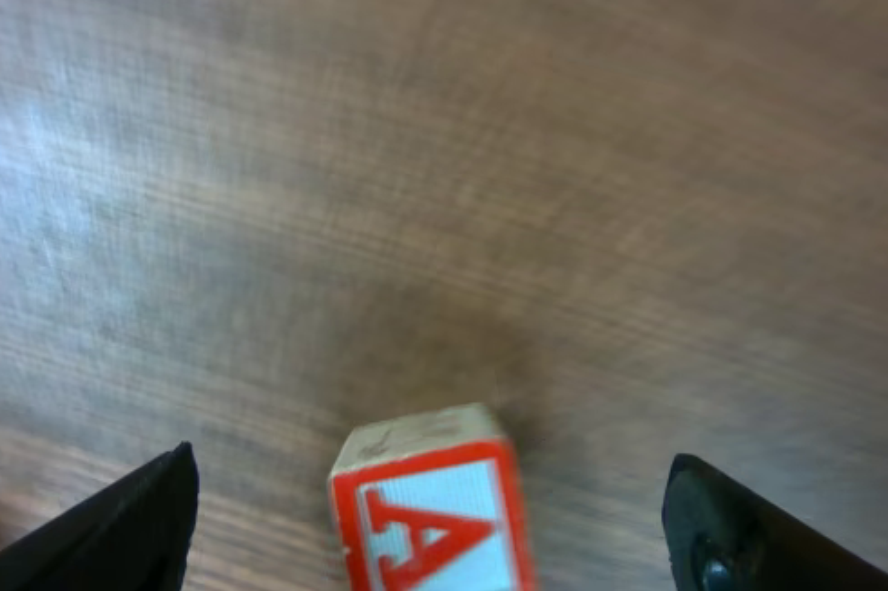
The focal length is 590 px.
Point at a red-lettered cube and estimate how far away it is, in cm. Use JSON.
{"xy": [423, 483], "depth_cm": 9.3}
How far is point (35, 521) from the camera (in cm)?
12.3
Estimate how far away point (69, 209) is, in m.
0.126
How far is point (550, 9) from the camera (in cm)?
13.0
